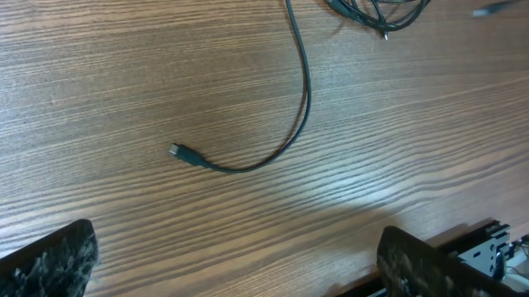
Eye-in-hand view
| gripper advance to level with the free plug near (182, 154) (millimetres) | 168 |
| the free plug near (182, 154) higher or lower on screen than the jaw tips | higher |
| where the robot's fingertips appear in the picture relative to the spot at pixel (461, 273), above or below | above |
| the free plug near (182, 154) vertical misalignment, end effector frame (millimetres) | 66 down |
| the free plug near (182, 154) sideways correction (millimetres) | 54 to the left |
